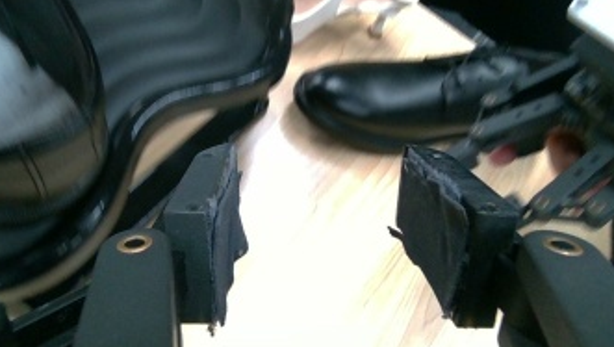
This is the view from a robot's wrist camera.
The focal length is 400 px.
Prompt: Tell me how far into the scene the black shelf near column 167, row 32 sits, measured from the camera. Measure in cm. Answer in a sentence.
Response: From the viewpoint of this photo, the black shelf near column 167, row 32 is 26 cm away.

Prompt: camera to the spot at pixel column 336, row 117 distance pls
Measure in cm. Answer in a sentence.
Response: The spot at pixel column 336, row 117 appears at a camera distance of 37 cm.

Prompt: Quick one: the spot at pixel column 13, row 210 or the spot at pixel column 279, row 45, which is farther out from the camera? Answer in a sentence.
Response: Checking the spot at pixel column 279, row 45 against the spot at pixel column 13, row 210, the farther from the camera turns out to be the spot at pixel column 279, row 45.

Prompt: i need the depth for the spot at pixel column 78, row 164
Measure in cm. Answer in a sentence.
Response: From where the picture was taken, the spot at pixel column 78, row 164 is about 14 cm away.

